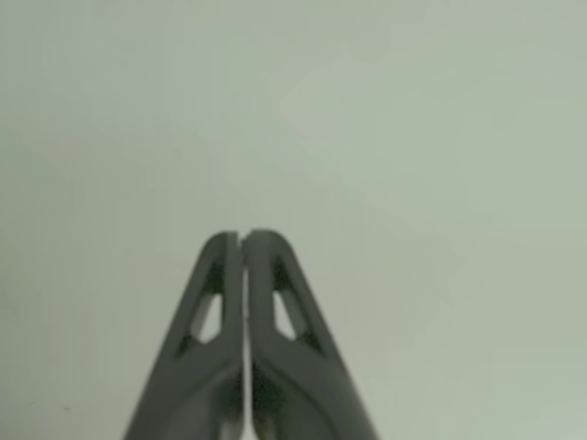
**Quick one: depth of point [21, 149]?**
Approximately 0.675m.

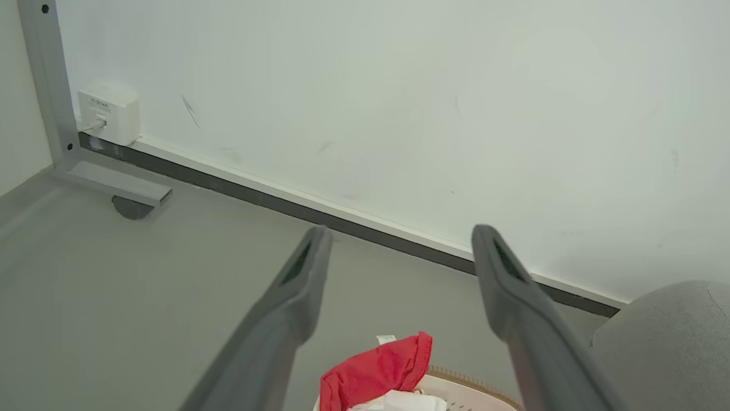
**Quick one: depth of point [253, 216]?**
Approximately 0.784m.

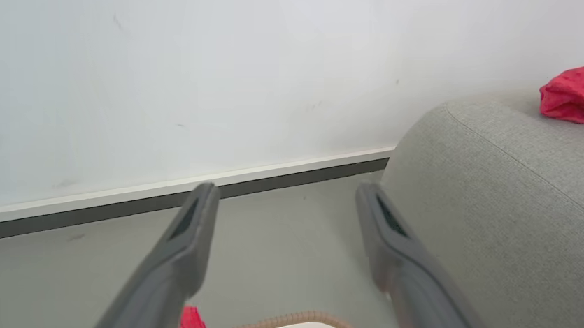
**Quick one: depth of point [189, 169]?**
Approximately 0.681m.

